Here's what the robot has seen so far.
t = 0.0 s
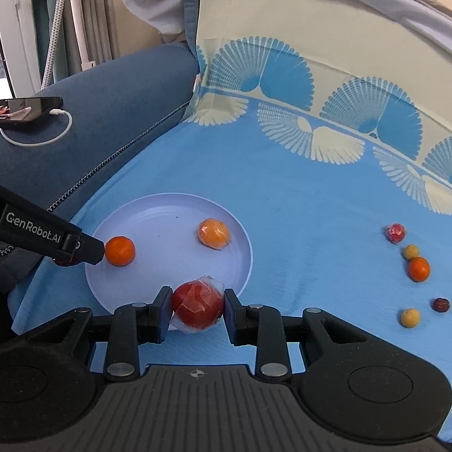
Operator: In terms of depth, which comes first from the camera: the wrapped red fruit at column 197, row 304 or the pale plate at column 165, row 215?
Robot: The wrapped red fruit
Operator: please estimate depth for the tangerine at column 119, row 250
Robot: 29.7 centimeters
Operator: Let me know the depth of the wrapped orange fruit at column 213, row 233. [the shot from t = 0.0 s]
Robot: 31.8 centimeters
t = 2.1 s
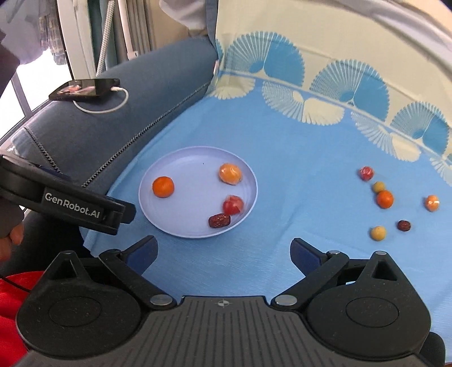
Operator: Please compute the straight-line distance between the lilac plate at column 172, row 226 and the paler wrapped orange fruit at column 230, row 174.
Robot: 13.2 centimeters
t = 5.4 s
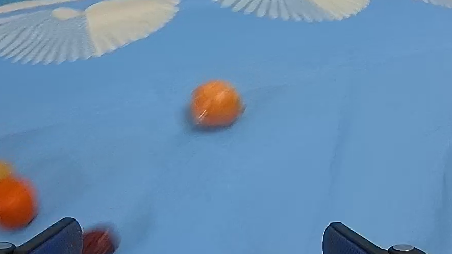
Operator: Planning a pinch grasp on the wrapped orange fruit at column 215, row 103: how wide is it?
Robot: 4.2 centimeters
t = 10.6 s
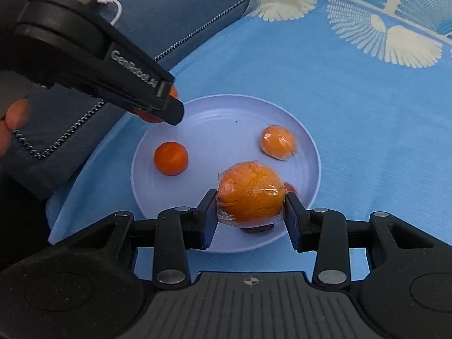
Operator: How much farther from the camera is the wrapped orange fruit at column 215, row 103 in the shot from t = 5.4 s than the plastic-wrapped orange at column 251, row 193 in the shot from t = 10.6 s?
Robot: 17.2 centimeters
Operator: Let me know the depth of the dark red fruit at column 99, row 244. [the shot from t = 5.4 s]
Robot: 21.6 centimeters
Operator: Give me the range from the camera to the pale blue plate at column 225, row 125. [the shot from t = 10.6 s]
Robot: 33.5 centimeters
